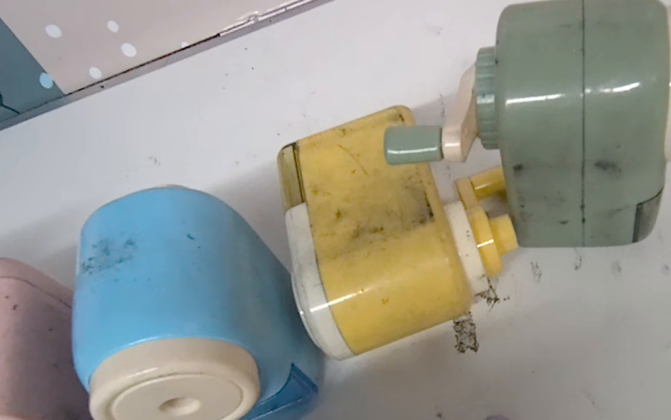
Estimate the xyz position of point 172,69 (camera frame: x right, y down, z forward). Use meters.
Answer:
(-0.095, -0.077, 0.404)

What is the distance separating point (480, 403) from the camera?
0.210 metres

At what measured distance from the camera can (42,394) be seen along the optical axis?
0.206 metres

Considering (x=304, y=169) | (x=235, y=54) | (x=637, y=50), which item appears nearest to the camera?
(x=637, y=50)

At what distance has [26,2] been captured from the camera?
427mm

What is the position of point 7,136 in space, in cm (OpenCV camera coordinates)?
(-19.6, -3.8, 42.2)

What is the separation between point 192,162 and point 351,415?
17.7cm

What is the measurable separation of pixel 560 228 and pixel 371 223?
2.94 inches

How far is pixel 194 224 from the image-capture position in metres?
0.201

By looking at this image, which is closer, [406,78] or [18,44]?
[406,78]

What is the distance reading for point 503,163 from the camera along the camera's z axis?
7.85 inches

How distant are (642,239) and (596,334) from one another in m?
0.046

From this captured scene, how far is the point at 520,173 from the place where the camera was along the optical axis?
19.8cm

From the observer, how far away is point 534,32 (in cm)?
18.6

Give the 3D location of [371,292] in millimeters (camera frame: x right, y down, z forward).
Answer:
(14, 28, 207)

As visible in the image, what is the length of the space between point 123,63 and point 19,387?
297mm

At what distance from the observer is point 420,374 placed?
22.6cm

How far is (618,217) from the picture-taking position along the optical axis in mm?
204

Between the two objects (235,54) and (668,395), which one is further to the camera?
(235,54)

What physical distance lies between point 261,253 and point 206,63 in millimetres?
202

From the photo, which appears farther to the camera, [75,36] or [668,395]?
[75,36]

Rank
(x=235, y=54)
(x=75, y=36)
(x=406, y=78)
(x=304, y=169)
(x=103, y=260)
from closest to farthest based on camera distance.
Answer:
(x=103, y=260)
(x=304, y=169)
(x=406, y=78)
(x=235, y=54)
(x=75, y=36)

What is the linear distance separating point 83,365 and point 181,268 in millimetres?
38
